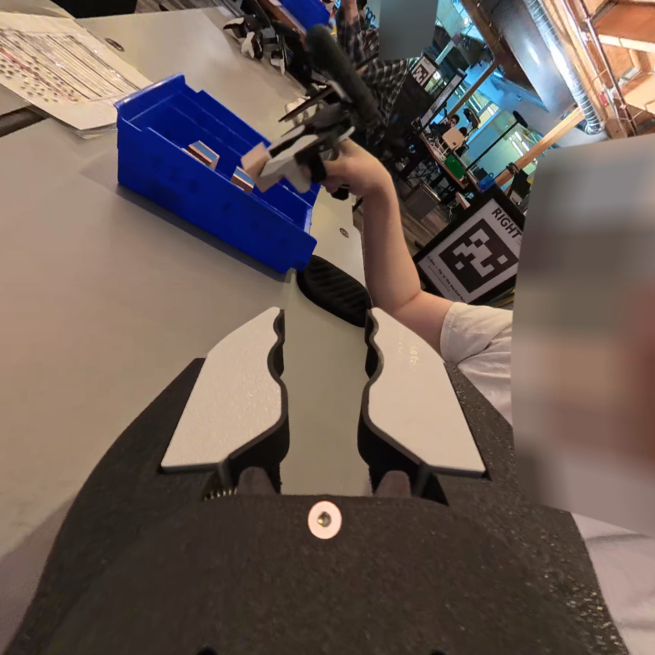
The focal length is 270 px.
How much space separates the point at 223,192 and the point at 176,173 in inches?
2.34

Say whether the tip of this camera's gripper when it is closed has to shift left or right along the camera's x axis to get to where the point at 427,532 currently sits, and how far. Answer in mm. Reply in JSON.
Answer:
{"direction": "right", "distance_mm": 19}

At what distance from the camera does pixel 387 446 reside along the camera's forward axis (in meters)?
0.068

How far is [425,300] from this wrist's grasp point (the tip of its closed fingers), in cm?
41.0

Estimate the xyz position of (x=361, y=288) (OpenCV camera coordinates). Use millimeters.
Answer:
(75, -87, 609)

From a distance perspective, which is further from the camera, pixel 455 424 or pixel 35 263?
pixel 35 263

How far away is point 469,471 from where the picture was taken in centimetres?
6.2

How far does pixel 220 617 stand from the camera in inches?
1.53

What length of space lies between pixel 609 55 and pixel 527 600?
25.220 feet

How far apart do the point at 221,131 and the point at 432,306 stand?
49.3 cm

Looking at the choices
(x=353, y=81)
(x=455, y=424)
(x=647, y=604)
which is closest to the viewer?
(x=455, y=424)

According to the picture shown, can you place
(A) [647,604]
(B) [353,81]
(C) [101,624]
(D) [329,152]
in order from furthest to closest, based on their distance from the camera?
(D) [329,152]
(B) [353,81]
(A) [647,604]
(C) [101,624]

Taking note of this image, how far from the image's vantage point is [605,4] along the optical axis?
4016mm

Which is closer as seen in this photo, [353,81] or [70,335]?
[70,335]

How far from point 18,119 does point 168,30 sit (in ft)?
2.525

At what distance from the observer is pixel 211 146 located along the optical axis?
50.6 centimetres

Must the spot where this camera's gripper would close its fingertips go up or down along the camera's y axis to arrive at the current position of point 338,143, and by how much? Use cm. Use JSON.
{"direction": "up", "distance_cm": 25.8}

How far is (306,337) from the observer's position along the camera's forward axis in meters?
0.451

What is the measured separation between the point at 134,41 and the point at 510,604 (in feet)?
3.514

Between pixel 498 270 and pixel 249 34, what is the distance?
1310 mm

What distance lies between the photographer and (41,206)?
30.1 centimetres

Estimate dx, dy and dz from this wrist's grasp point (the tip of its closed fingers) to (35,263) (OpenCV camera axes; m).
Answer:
(-0.286, -0.055, 0.125)

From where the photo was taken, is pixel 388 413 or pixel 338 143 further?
pixel 338 143

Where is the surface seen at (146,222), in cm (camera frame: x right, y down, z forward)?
(-24.6, -14.3, 37.5)

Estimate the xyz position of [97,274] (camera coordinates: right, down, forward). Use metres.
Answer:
(-0.251, -0.058, 0.301)

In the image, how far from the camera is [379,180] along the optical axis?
41.2 cm

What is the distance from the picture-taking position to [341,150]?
400 mm
